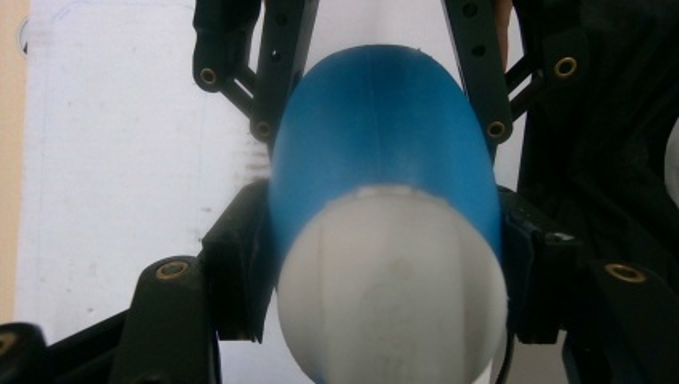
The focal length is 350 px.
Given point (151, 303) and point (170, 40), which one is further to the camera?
point (170, 40)

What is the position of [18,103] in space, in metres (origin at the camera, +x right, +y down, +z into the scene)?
(-0.351, -0.097, 0.379)

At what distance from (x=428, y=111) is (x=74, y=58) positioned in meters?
0.431

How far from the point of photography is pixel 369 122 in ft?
0.202

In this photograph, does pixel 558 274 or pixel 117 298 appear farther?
pixel 117 298

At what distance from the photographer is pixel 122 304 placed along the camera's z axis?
14.19 inches

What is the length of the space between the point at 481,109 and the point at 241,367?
1.137ft

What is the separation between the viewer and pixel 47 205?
36.7 cm

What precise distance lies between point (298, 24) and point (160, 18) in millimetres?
326

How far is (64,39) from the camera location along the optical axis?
357 millimetres

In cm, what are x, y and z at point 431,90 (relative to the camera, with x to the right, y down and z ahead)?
(1.7, -1.9, 6.3)

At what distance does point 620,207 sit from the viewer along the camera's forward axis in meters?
0.370

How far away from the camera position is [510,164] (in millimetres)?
305

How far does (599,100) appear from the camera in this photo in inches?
14.93

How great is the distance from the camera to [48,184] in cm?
36.6

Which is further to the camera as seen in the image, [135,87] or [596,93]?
[596,93]

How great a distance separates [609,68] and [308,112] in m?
0.432
